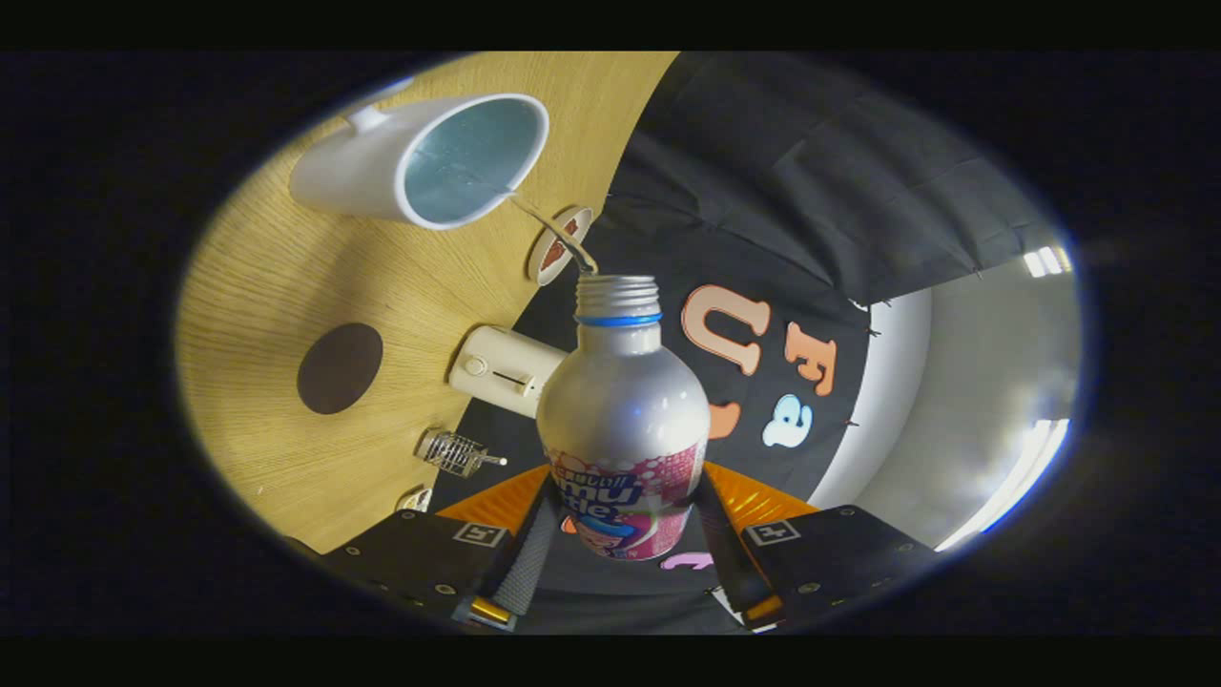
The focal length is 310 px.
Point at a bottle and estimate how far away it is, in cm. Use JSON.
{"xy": [625, 421], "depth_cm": 9.3}
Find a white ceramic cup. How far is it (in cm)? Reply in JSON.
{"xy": [396, 168], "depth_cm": 5.7}
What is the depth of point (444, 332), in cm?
34.1
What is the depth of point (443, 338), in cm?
34.5
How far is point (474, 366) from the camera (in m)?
0.412
